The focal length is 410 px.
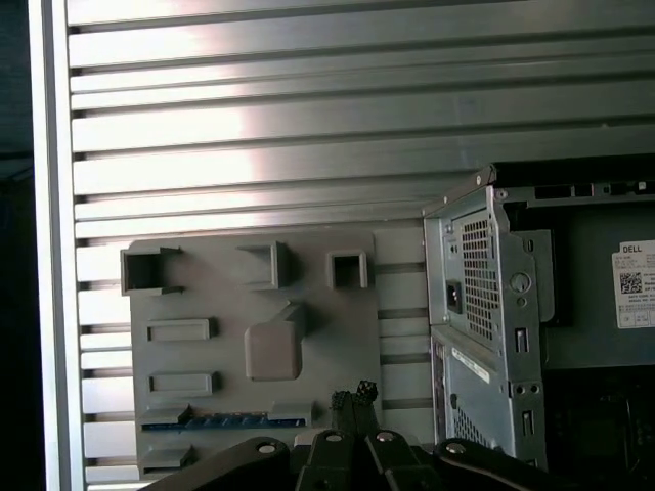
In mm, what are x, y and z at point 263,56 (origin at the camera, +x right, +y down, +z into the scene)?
(-57, -176, 366)

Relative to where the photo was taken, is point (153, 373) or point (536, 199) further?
point (153, 373)

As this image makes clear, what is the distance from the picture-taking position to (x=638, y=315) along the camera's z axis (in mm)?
197

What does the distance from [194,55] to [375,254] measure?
0.803ft

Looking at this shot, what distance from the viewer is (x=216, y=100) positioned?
367 millimetres

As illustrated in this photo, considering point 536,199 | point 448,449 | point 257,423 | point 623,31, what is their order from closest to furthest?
point 448,449
point 536,199
point 257,423
point 623,31

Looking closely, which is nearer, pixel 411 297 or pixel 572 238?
pixel 572 238

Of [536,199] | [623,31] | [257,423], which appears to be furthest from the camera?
[623,31]

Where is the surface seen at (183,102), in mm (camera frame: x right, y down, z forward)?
(-130, -136, 369)

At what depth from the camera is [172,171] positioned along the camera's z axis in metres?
0.367

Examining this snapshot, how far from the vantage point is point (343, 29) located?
0.364 m

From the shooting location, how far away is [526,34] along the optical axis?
35.8cm

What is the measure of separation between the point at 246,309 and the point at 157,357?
0.090m

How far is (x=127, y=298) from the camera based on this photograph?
367 millimetres

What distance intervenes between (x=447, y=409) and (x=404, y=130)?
0.767 ft

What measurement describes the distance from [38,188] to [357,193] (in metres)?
0.295

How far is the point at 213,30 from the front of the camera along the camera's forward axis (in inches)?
14.52

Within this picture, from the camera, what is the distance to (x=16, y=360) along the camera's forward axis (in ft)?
3.915

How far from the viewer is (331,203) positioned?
0.361m

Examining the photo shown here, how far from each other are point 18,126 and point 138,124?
3.659 ft

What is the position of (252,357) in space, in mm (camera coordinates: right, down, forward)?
(-39, 57, 215)

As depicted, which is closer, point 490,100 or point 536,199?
point 536,199

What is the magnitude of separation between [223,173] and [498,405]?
0.284 meters
